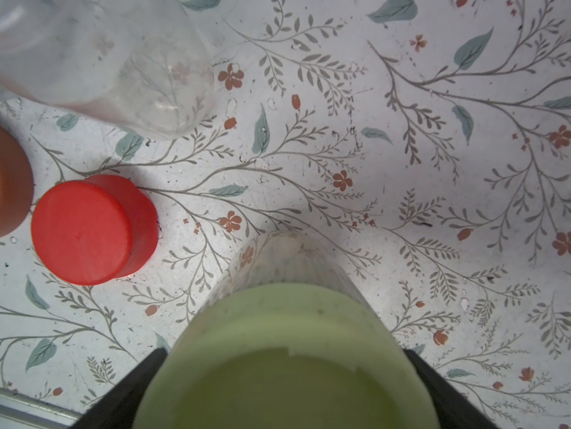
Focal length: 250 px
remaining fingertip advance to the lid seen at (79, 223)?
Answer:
Around 7.9 cm
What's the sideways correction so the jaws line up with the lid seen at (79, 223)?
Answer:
Left: 13.1 cm
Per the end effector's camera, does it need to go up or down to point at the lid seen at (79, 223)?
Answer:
Up
